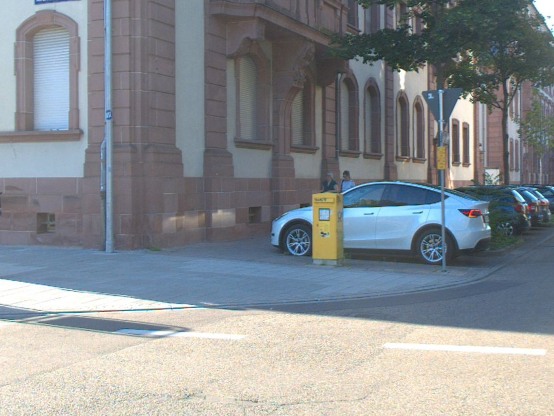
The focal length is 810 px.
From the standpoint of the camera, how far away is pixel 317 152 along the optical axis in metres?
26.3

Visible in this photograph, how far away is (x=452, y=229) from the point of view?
15886 mm

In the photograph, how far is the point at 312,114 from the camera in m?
25.9

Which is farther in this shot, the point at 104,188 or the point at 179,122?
the point at 179,122

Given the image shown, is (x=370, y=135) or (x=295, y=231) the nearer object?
(x=295, y=231)

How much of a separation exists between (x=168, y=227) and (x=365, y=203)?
428cm

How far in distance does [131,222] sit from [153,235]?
522mm

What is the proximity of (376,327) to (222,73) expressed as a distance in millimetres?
12583

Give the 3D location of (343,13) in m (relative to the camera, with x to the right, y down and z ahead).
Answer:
(2.16, -5.96, 25.94)

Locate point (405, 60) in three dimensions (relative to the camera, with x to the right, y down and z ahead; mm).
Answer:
(3506, -3837, 21945)

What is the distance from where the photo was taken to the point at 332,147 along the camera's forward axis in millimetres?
27235

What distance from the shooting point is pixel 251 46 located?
21786 mm

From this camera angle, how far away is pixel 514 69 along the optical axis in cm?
3115

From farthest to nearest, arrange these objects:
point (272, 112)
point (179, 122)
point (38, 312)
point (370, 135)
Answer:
point (370, 135)
point (272, 112)
point (179, 122)
point (38, 312)

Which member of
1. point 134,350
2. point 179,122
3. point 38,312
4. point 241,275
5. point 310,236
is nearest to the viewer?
point 134,350

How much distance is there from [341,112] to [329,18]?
427cm

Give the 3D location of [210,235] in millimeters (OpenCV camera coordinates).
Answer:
(-1576, 631, 19633)

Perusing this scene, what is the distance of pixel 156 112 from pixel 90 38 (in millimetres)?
2145

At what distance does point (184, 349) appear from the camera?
7724 millimetres

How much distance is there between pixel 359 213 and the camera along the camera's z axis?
54.7 feet

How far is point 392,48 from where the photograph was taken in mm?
21682

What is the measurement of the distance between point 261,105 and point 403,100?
14.7 meters

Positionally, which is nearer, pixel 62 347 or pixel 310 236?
pixel 62 347
